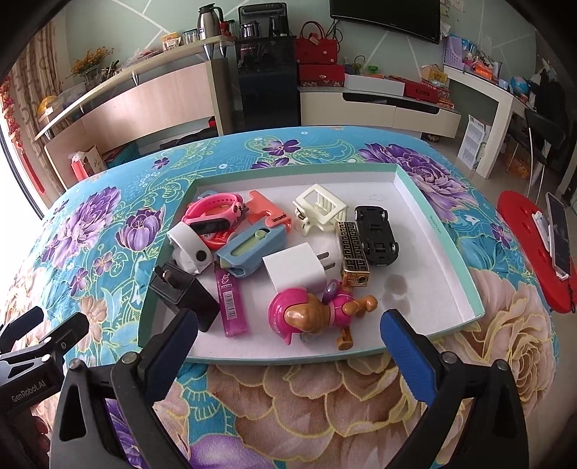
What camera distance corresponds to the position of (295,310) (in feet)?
0.44

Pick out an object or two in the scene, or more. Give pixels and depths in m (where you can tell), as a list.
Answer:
- pink watch [212, 212]
- black toy car [377, 230]: 0.199 m
- shallow teal-rimmed tray [439, 230]: 0.198 m
- black charger [186, 292]: 0.144 m
- white charger [300, 270]: 0.174 m
- cream clip [318, 208]: 0.224 m

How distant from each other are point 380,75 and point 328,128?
4.411 feet

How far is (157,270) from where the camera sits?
15.1 cm

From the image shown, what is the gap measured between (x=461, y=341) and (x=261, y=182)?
29.8cm

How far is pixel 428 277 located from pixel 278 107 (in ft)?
4.14

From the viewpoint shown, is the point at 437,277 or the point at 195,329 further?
the point at 437,277

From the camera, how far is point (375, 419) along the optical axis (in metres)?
0.12

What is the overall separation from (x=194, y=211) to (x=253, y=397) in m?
0.19

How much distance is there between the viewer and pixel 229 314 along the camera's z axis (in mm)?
171

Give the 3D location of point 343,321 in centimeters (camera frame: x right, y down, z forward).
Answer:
(3.9, 5.2, 14.6)

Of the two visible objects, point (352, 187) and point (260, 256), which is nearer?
point (260, 256)

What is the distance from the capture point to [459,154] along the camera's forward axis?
124.0 cm

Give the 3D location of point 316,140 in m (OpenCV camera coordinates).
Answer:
(0.054, -0.200, 0.376)

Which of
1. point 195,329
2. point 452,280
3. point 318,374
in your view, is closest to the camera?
point 195,329

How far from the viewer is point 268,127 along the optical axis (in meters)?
1.19

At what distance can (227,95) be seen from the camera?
3.355 feet

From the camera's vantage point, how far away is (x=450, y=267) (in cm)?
17.9
